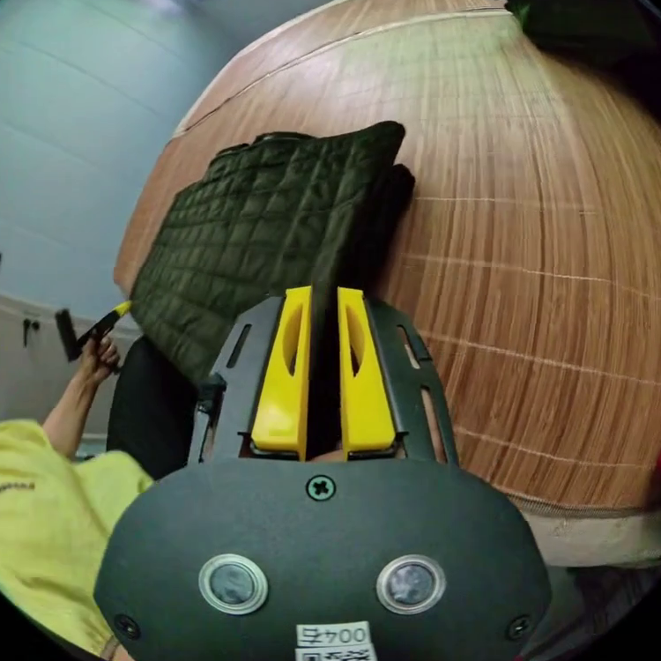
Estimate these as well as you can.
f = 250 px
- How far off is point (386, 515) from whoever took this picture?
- 1.8 inches
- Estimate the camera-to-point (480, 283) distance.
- 8.4 inches
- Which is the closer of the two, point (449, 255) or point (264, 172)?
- point (449, 255)
